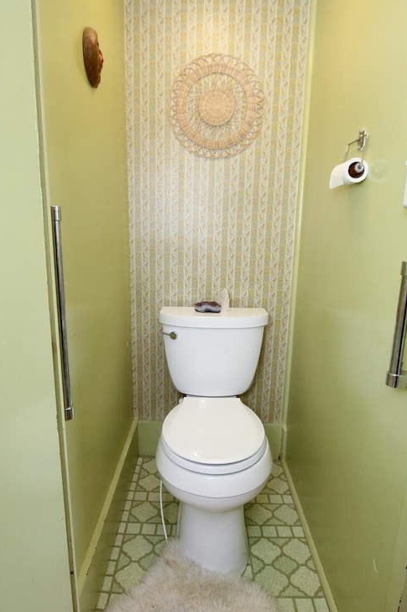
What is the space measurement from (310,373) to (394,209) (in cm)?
79

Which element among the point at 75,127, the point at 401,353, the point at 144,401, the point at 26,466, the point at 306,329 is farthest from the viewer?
the point at 144,401

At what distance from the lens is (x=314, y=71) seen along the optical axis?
57.8 inches

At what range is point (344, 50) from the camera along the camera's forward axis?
115cm

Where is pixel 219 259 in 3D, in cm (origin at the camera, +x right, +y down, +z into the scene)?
(7, -22, 165)

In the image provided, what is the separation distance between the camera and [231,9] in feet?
4.77

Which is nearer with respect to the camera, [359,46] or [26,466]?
[26,466]

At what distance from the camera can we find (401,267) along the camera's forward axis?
73 centimetres

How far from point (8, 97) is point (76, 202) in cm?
48

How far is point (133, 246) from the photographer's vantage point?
164cm

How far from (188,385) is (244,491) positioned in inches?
20.5

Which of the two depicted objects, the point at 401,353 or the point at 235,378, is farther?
the point at 235,378

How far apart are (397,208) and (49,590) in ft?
3.46

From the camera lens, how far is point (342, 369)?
1103 millimetres

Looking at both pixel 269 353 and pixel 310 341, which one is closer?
pixel 310 341

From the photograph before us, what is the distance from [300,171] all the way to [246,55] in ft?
1.73

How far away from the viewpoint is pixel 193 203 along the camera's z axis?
5.24ft

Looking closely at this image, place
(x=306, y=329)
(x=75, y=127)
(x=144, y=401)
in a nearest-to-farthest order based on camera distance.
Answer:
(x=75, y=127), (x=306, y=329), (x=144, y=401)

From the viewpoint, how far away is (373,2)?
95 cm

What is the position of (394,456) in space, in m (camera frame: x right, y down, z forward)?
(0.42, 0.33, 0.79)

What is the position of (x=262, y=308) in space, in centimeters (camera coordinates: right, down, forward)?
(27, 1, 167)

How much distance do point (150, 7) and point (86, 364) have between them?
1.47 metres

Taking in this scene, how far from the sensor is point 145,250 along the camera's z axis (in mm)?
1638
